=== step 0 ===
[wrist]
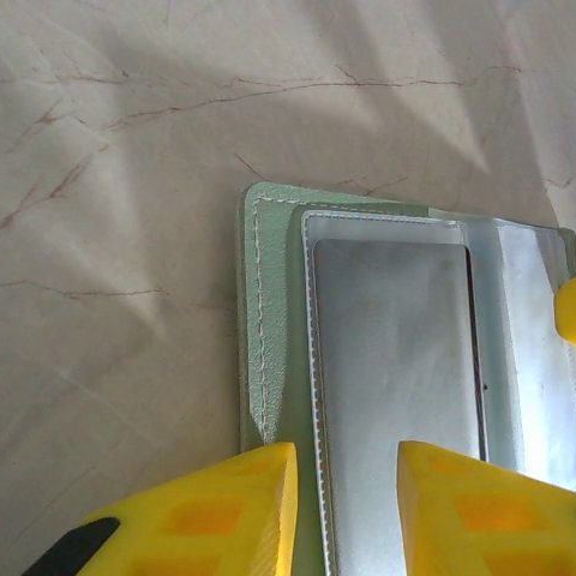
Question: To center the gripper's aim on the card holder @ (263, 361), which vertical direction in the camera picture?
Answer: Up

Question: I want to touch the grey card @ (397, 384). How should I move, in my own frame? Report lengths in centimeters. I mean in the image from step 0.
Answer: Right: 1 cm, up: 0 cm and forward: 2 cm

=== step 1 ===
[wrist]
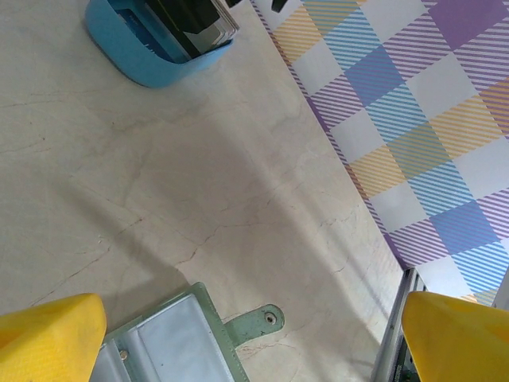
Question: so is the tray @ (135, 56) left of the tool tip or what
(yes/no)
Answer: Yes

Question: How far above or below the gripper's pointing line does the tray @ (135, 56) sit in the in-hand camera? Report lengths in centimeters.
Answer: Up: 6 cm

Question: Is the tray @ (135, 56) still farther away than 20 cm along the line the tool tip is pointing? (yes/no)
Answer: Yes

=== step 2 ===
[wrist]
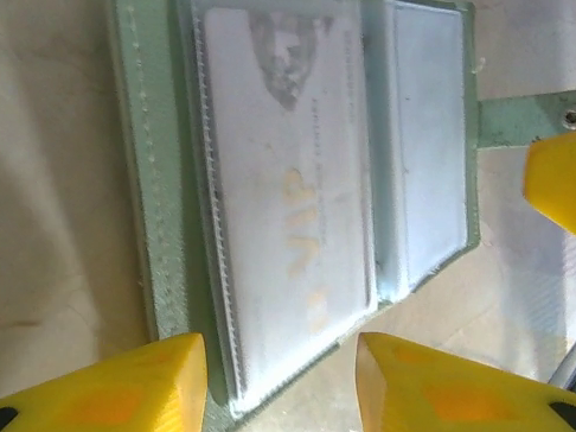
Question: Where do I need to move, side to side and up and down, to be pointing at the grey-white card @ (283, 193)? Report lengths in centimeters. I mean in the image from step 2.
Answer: Right: 0 cm and up: 2 cm

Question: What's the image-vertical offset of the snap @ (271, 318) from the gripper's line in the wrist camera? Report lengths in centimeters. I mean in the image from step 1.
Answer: Down: 12 cm

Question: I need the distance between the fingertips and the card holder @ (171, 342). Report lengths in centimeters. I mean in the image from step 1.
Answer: ~15 cm

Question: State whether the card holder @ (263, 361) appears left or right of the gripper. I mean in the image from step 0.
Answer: Left

